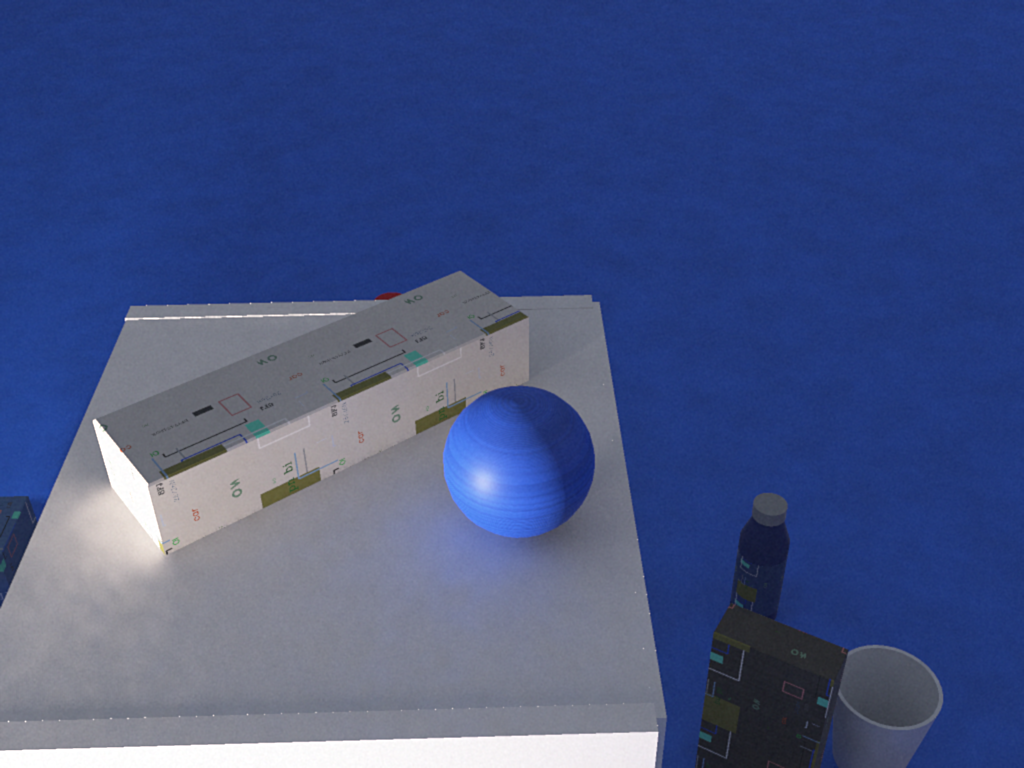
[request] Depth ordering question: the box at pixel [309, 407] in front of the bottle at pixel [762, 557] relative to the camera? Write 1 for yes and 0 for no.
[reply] 1
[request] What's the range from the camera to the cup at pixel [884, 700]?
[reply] 98.3 centimetres
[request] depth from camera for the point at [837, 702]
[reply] 93.0 centimetres
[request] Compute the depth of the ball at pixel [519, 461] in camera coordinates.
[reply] 40.6 centimetres
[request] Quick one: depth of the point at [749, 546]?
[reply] 104.7 centimetres
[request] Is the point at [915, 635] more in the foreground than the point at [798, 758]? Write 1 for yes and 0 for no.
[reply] 0
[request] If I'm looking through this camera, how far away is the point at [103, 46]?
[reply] 235.3 centimetres
